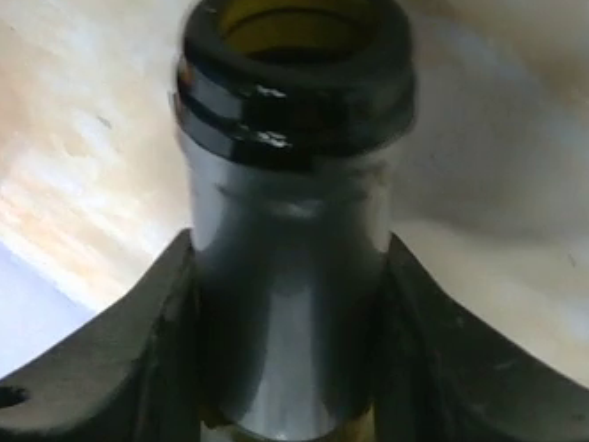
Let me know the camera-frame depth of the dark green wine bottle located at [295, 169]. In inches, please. The camera is 3.6 inches from the dark green wine bottle located at [295, 169].
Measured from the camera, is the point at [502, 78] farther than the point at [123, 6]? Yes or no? No
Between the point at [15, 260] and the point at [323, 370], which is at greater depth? The point at [15, 260] is farther.
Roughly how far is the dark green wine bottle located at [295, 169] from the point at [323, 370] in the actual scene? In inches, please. Roughly 1.6 inches.
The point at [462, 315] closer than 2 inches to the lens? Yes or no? No
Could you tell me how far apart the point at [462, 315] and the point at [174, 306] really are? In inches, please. It's about 1.5 inches.
